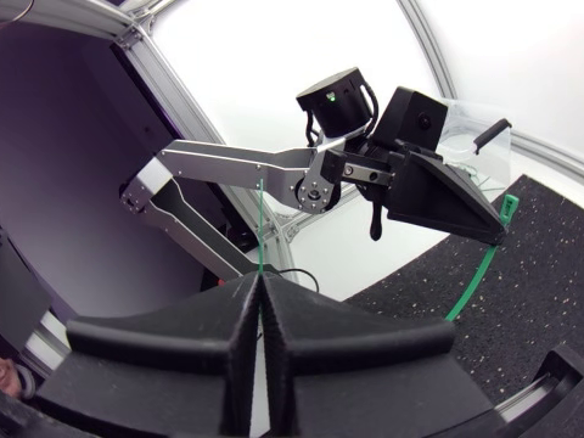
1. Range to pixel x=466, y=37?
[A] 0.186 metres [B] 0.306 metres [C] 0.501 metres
[C] 0.501 metres
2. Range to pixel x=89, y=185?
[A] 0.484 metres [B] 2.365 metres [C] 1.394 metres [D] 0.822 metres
[C] 1.394 metres
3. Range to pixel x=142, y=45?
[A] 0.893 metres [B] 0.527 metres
[B] 0.527 metres
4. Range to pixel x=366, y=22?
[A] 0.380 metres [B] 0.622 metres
[B] 0.622 metres
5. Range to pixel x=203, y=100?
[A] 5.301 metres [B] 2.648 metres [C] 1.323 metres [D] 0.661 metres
[D] 0.661 metres
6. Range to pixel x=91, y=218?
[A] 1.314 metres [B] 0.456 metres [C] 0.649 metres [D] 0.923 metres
[A] 1.314 metres
